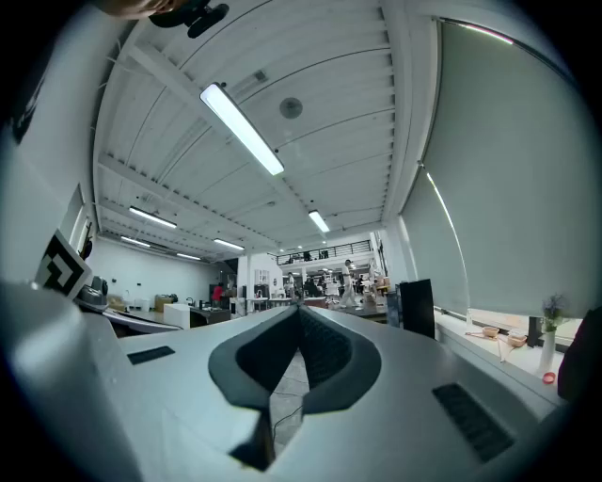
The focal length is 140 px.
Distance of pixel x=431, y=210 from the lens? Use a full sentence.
The range from the camera to pixel x=431, y=210 is 1.62 meters.
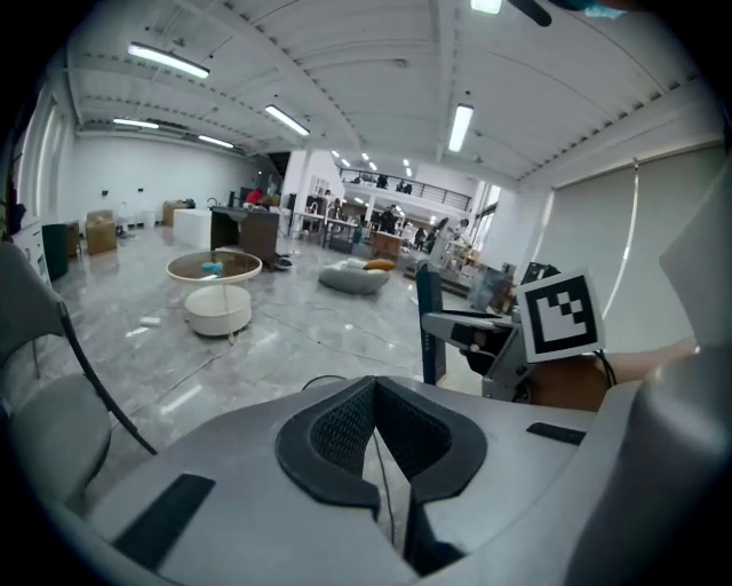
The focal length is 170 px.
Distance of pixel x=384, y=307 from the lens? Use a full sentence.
The range from the camera to pixel x=384, y=307 is 1.99 meters.
